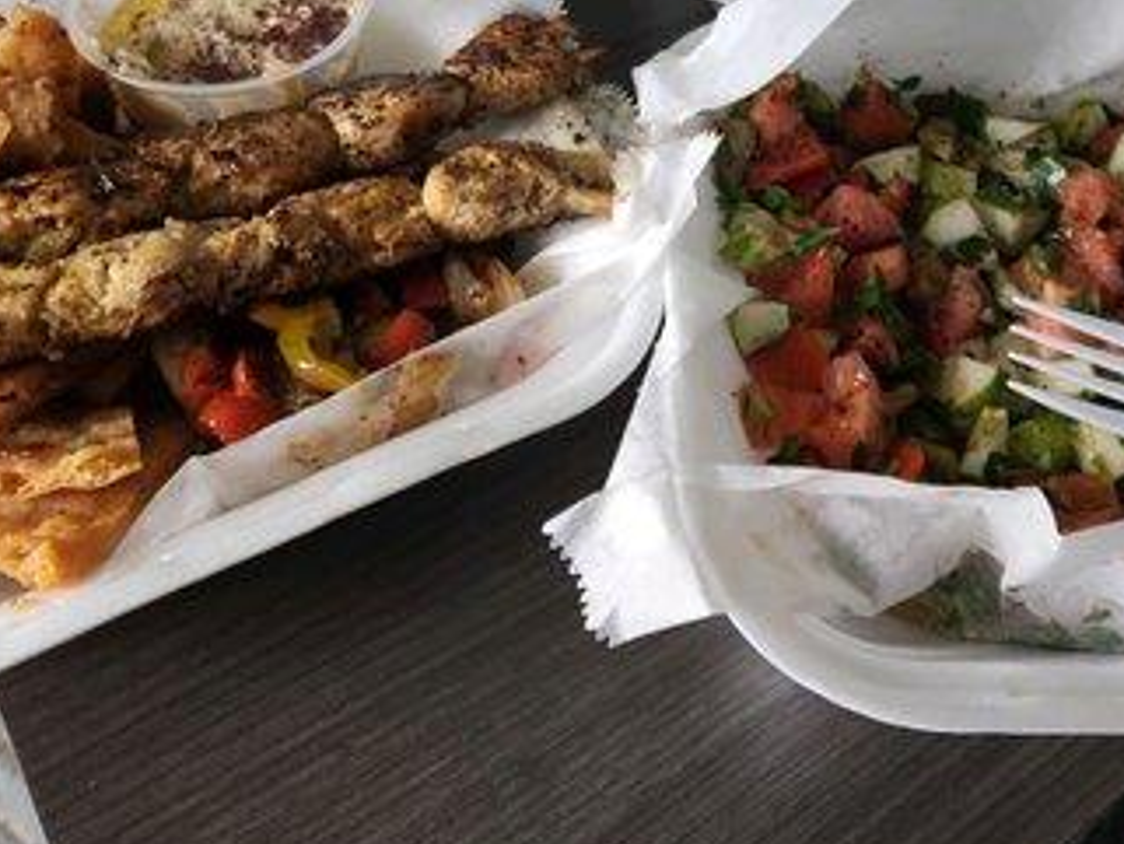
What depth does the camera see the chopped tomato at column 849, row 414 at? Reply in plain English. Measured from the camera, the chopped tomato at column 849, row 414 is 0.422 metres away.
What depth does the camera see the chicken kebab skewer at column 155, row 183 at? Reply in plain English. Measured from the camera, the chicken kebab skewer at column 155, row 183 is 0.454 metres away.
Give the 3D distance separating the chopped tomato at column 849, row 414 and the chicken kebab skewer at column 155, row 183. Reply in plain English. Measured point to point, the chopped tomato at column 849, row 414 and the chicken kebab skewer at column 155, row 183 are 0.146 metres apart.
